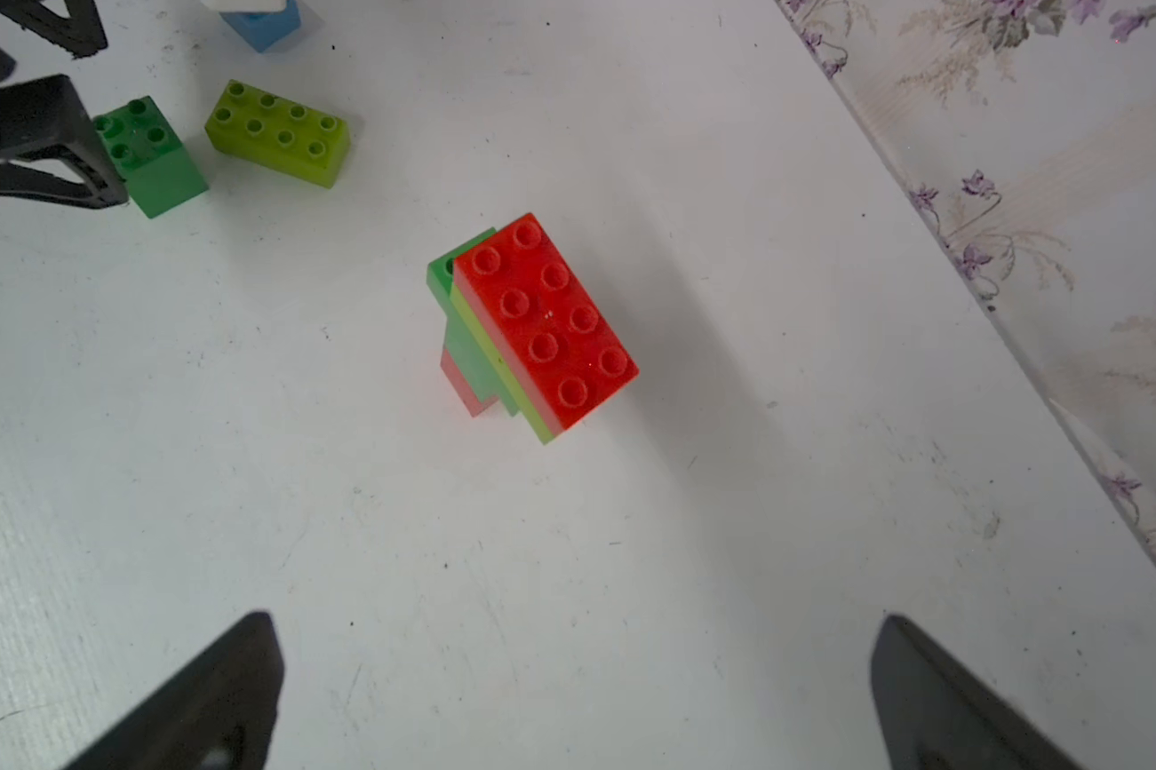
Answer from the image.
Could you tell me the width of the red lego brick @ column 570, row 363? Reply in plain English.

3.4 cm, roughly.

For my lab report, what is the width of the lime brick @ column 262, row 126? Reply in plain English.

Approximately 3.6 cm.

Can you measure the small blue brick @ column 262, row 30 to the lime brick @ column 262, row 126? Reply in plain English.

I get 6.8 cm.

